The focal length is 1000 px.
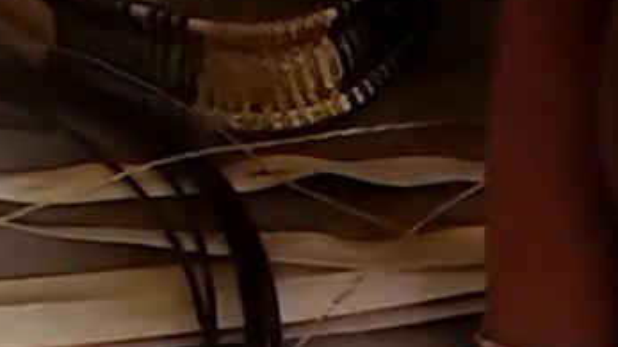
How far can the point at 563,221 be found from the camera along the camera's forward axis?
0.344m

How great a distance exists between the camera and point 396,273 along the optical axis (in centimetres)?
65.8

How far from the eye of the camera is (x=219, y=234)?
2.330ft

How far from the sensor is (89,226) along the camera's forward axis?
0.729 metres

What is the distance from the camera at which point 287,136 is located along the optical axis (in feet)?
2.506

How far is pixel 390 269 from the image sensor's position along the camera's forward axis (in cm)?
65.8

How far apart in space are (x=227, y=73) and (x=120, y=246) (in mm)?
149

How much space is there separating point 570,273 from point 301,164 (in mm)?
415

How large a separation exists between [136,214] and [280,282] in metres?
0.139

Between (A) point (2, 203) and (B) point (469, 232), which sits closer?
(B) point (469, 232)

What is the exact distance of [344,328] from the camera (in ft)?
2.083

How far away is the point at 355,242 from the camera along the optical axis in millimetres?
682

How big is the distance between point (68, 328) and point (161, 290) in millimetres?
62

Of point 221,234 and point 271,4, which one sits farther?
point 271,4

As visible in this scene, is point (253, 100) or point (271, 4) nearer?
point (253, 100)

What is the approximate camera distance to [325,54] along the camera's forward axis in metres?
0.762

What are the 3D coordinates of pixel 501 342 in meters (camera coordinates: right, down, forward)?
(0.072, 0.063, 0.372)

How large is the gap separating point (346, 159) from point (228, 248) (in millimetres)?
115

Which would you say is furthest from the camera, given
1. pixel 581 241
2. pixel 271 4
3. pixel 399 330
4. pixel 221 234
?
pixel 271 4

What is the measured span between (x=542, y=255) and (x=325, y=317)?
30.1 centimetres

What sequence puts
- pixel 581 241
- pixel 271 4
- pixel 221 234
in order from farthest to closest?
1. pixel 271 4
2. pixel 221 234
3. pixel 581 241

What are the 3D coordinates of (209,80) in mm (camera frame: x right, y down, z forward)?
(-75, -70, 761)

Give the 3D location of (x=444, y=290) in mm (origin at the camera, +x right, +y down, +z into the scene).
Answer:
(89, 77, 653)
